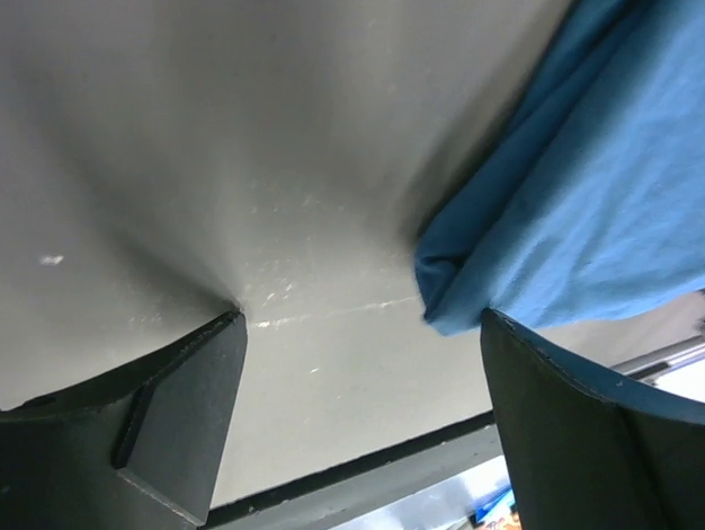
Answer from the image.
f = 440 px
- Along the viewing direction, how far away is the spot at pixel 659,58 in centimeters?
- approximately 10.9 centimetres
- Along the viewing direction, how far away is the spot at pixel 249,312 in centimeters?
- approximately 15.2 centimetres
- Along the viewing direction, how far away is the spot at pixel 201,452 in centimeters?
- approximately 11.0 centimetres
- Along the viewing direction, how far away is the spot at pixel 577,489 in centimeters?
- approximately 8.0 centimetres
